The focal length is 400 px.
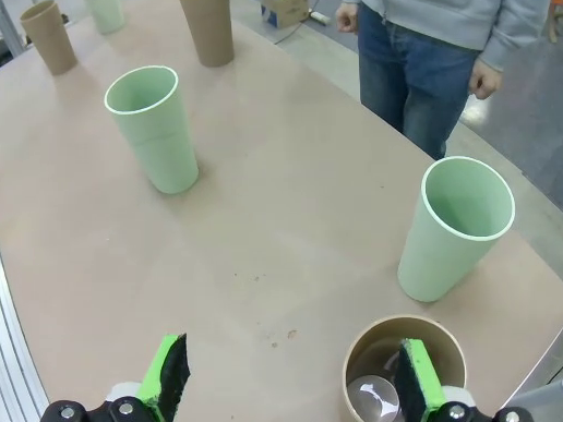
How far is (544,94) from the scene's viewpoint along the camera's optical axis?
6.505 feet

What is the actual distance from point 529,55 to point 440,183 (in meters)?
2.691

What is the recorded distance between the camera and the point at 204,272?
456mm

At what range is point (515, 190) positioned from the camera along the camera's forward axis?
1565 mm

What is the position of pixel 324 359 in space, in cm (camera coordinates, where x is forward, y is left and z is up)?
(39.1, -4.6, -15.6)

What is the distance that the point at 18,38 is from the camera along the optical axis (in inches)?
71.12

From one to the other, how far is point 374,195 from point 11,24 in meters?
2.283

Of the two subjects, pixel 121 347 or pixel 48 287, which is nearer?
pixel 121 347

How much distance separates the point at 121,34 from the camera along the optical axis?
806 mm

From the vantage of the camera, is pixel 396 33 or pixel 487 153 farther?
pixel 487 153

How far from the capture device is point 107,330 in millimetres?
416

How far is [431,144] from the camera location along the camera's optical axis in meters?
0.935

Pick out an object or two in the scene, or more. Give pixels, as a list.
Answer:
- mint cup (454, 229)

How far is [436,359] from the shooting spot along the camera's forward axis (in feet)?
0.834

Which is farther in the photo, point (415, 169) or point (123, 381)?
point (415, 169)

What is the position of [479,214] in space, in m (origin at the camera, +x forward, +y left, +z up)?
(0.351, -0.195, -0.002)

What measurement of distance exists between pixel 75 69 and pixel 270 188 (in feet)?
1.845

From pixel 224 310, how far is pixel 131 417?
350mm
